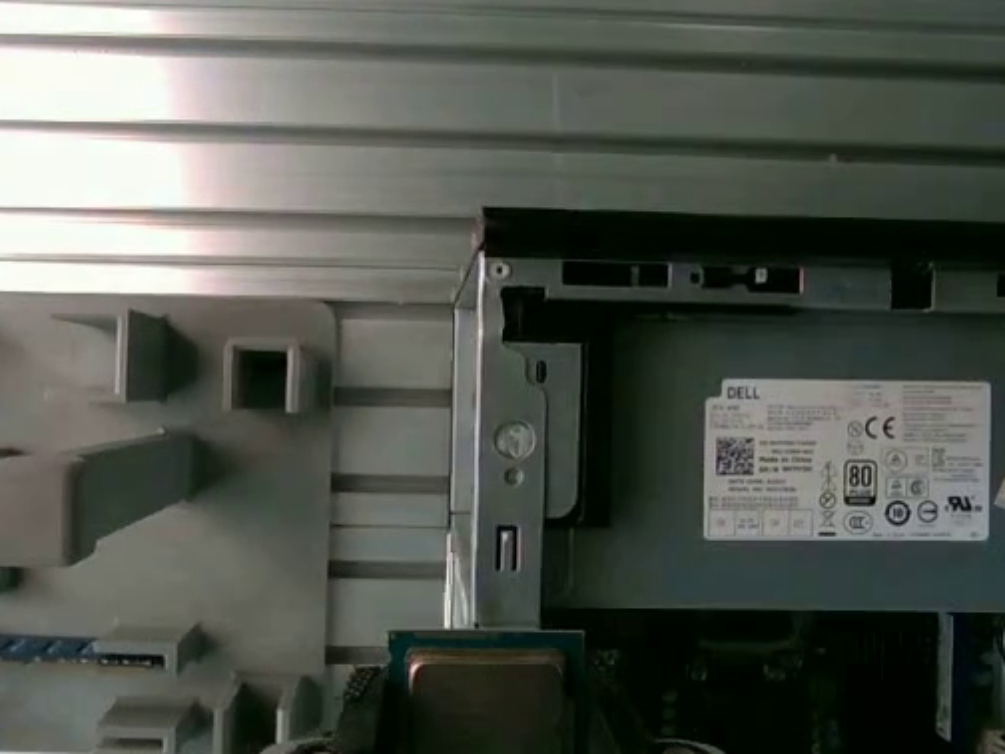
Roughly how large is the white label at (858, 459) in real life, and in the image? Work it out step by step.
Physical size ~ 7.7 cm
Opposite edges: (704, 459), (988, 459)
Apparent size = 988 - 704 = 284 px
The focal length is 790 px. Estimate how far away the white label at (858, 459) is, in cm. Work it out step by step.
Distance = focal length * physical size / apparent size = 790 * 7.7 / 284 = 21.4 cm
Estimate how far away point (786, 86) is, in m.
0.366
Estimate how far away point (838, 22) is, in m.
0.366
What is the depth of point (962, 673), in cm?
32.6
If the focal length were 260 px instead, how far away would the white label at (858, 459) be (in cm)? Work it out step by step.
Distance = focal length * physical size / apparent size = 260 * 7.7 / 284 = 7.0 cm
